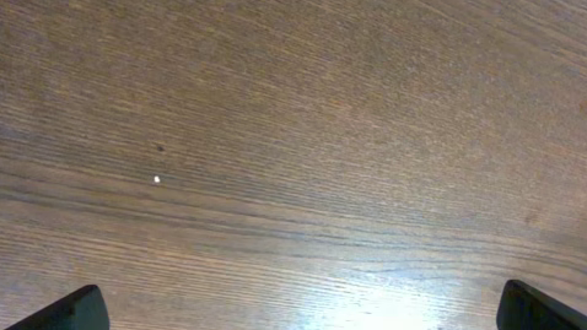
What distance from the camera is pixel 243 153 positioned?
0.740 ft

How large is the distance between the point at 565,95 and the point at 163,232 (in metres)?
0.29

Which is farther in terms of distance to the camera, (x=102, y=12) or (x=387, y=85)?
(x=387, y=85)

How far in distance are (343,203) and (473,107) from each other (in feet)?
0.36

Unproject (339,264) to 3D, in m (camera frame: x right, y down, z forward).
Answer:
(0.029, 0.063, 0.252)

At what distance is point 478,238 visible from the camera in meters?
0.28

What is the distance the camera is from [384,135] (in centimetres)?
24.7

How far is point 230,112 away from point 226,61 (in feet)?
0.09

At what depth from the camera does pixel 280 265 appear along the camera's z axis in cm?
24.1

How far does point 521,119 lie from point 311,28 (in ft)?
0.54

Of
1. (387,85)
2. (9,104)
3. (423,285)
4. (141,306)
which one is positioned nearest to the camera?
(9,104)

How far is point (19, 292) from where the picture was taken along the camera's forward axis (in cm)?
20.5

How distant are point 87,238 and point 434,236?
8.32 inches

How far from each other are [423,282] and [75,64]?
0.809ft

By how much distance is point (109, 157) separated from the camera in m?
0.21

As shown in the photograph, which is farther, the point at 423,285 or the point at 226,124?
the point at 423,285

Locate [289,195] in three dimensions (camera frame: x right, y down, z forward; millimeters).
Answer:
(-2, 18, 236)

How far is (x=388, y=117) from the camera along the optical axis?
0.25m

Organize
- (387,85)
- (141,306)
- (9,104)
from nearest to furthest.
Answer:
(9,104)
(141,306)
(387,85)

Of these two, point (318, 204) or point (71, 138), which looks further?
point (318, 204)

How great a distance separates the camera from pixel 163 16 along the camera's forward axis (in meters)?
0.20

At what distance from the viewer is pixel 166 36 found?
206 millimetres

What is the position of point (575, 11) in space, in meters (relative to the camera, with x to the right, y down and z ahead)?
(0.200, -0.109, 0.273)
